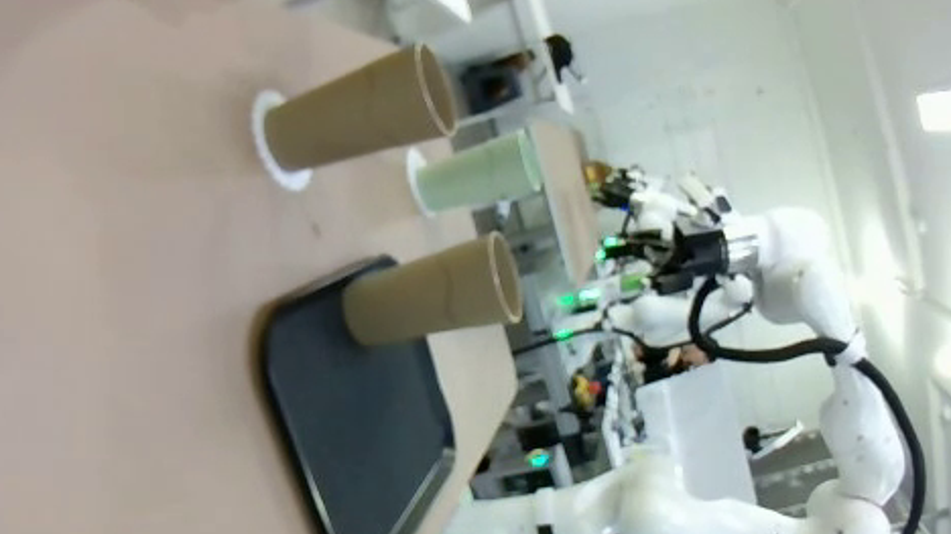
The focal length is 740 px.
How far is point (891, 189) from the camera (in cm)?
383.3
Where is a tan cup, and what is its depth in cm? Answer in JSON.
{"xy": [464, 285], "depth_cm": 66.2}
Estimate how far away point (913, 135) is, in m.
3.340
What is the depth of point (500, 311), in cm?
66.7
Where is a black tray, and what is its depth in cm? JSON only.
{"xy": [360, 417], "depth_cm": 68.7}
